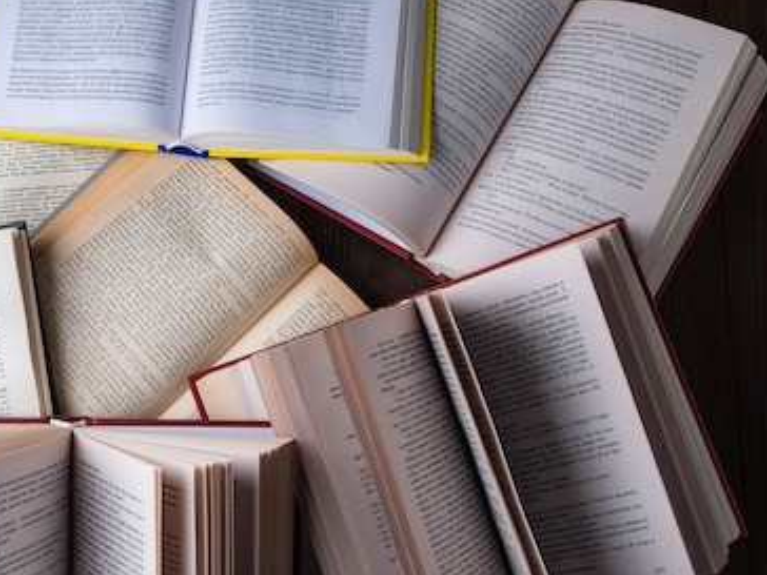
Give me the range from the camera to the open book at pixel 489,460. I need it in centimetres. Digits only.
93.2
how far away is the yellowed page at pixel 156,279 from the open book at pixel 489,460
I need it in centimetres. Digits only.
22.7
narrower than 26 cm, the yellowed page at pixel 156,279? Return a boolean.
True
